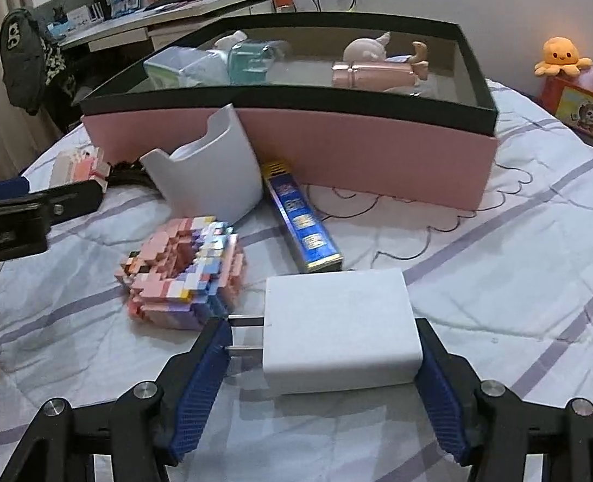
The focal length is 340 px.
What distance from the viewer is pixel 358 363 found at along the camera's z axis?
0.094 meters

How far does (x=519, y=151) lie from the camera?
196 mm

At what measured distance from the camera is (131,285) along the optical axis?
14.1 cm

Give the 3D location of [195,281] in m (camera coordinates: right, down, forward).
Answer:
(-0.040, 0.016, 0.127)

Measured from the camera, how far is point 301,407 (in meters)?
0.109

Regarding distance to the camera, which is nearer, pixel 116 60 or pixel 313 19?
pixel 313 19

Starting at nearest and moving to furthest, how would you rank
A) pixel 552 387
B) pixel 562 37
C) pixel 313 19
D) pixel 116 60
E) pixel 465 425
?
1. pixel 465 425
2. pixel 552 387
3. pixel 313 19
4. pixel 562 37
5. pixel 116 60

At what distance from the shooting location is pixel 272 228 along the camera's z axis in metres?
0.172

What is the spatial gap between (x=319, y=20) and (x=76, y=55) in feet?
6.008

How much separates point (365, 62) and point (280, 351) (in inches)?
7.43

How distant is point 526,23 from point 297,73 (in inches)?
44.32

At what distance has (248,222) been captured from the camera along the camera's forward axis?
0.177 m

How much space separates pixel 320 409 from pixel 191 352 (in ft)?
0.163

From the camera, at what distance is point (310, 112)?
15.7cm

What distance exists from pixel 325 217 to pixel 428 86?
19.7cm

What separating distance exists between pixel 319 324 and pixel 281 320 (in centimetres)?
1.2

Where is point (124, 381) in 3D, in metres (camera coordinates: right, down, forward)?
(-0.073, 0.058, 0.118)

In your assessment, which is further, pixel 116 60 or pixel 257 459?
pixel 116 60

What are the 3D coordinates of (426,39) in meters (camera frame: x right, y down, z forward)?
(0.134, -0.214, 0.289)

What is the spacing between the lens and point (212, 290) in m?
0.127

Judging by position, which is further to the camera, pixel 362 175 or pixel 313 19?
pixel 313 19

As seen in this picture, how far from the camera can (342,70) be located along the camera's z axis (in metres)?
0.194

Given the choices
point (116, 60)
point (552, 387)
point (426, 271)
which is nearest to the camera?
point (552, 387)
